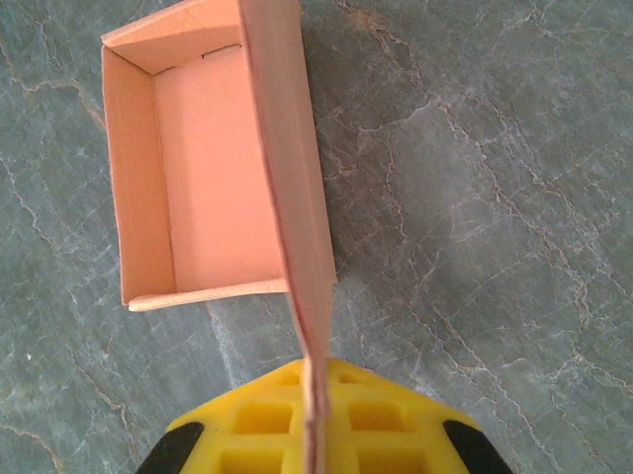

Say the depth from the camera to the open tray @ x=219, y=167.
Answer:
~227 millimetres
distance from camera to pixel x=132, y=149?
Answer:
~219 millimetres
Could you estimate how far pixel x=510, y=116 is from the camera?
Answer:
~193 millimetres
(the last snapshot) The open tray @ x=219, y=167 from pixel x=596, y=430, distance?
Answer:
~236 millimetres
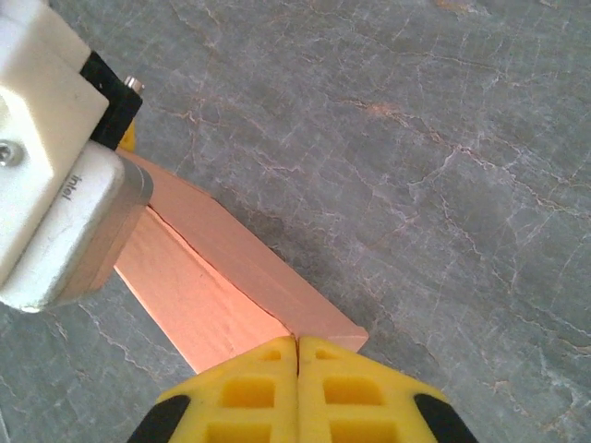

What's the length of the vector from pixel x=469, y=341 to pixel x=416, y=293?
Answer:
~41 millimetres
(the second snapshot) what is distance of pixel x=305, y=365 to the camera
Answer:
~74 millimetres
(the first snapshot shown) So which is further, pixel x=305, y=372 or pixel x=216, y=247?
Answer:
Pixel x=216, y=247
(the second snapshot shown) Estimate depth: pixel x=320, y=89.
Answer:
~277 millimetres
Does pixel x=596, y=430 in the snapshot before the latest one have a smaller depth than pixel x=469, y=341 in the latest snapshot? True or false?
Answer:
True
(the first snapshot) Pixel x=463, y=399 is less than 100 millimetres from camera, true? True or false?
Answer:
False
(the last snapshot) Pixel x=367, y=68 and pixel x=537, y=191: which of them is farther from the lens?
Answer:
Pixel x=367, y=68
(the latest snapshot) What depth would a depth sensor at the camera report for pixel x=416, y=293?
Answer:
~228 millimetres
